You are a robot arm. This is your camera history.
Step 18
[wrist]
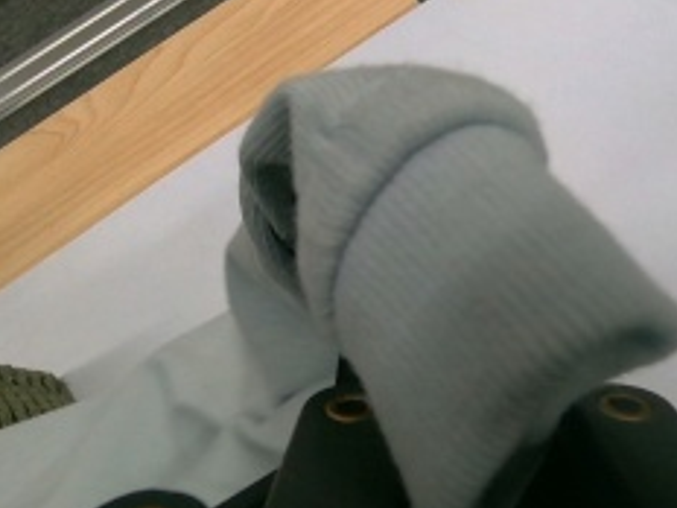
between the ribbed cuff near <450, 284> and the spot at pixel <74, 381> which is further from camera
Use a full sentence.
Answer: Of the ribbed cuff near <450, 284> and the spot at pixel <74, 381>, the more remote from the camera is the spot at pixel <74, 381>.
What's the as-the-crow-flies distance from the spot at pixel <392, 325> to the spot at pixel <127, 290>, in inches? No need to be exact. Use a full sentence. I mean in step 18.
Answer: The vector from the spot at pixel <392, 325> to the spot at pixel <127, 290> has a length of 13 inches.
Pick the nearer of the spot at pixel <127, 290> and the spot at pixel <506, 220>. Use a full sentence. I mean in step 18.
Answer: Of the spot at pixel <127, 290> and the spot at pixel <506, 220>, the shallower in depth is the spot at pixel <506, 220>.
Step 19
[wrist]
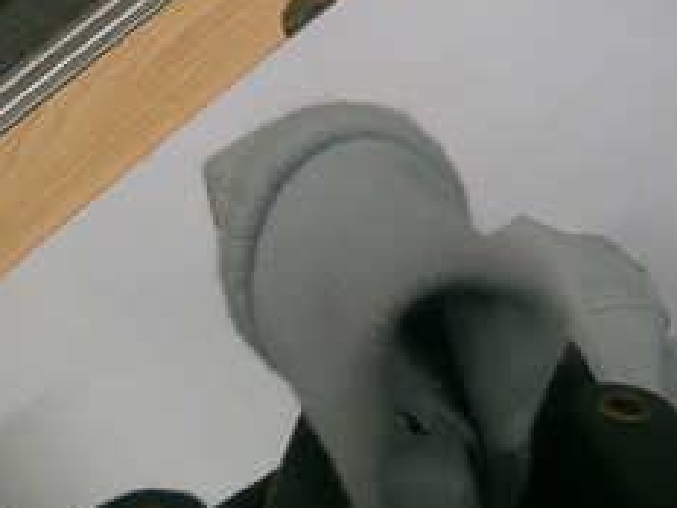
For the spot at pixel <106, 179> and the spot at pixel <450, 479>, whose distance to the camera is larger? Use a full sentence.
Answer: Of the spot at pixel <106, 179> and the spot at pixel <450, 479>, the camera is farther from the spot at pixel <106, 179>.
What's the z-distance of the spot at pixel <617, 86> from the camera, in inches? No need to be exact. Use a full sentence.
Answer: The distance from the camera to the spot at pixel <617, 86> is 14 inches.
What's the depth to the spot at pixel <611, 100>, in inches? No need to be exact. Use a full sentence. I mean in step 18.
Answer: The z-distance from the camera to the spot at pixel <611, 100> is 14 inches.
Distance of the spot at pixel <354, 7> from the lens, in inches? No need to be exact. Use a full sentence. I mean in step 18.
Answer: The camera sees the spot at pixel <354, 7> at a depth of 16 inches.
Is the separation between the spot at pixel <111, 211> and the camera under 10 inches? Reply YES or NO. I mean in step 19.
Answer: NO
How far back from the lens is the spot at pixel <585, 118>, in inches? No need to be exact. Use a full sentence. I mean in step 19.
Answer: The range from the camera to the spot at pixel <585, 118> is 14 inches.
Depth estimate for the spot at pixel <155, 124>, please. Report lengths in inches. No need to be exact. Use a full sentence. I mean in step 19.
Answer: The estimated depth of the spot at pixel <155, 124> from the camera is 16 inches.
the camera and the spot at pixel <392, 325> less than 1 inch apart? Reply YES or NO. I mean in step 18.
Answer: NO
